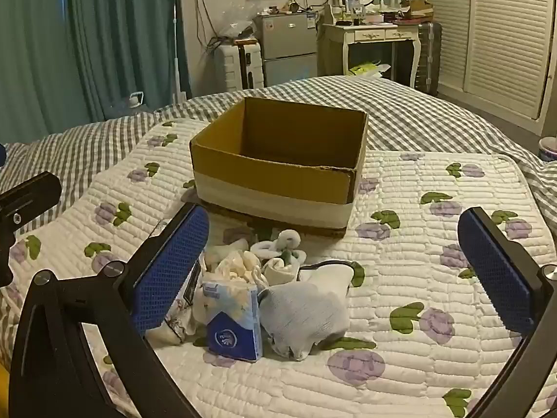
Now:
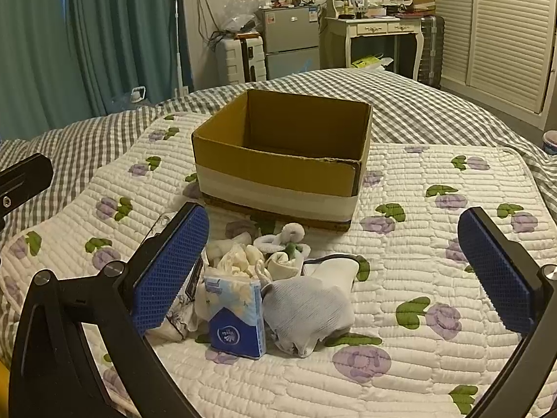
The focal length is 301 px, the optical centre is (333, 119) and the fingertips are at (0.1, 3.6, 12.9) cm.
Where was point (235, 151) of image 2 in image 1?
[233, 159]
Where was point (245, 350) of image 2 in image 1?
[242, 353]
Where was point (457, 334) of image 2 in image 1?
[450, 338]
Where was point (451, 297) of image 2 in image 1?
[445, 303]
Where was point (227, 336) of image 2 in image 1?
[225, 339]
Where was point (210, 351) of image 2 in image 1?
[208, 354]
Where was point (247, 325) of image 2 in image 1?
[244, 329]
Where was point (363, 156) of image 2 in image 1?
[359, 164]
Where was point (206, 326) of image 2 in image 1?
[204, 330]
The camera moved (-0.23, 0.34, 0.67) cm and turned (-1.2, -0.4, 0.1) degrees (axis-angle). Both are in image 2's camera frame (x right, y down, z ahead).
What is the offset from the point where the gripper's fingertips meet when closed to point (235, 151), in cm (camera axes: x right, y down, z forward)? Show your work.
Match in image 1: (233, 159)
Lens distortion: small
Corrected for the turn = (233, 159) rotated by (1.2, 0.4, -0.1) degrees = (236, 153)
Shift in y = 153 - 151 = 2 px, too small to triangulate
Depth by eye: about 34.1 cm
Right of the camera: about -11.6 cm
Down from the camera: about 3.9 cm
Offset = (right, down, depth) - fingertips = (-11.6, 3.9, 34.1) - (0.1, 3.6, 12.9) = (-11.7, 0.3, 21.2) cm
Would the fingertips close on that exact spot? no
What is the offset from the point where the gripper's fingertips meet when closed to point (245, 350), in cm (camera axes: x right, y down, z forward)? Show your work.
Match in image 1: (242, 353)
Lens distortion: too large to triangulate
Depth by eye: about 19.1 cm
Right of the camera: about -7.5 cm
Down from the camera: about 19.6 cm
Offset = (right, down, depth) - fingertips = (-7.5, 19.6, 19.1) - (0.1, 3.6, 12.9) = (-7.6, 16.0, 6.2) cm
Would the fingertips close on that exact spot? no
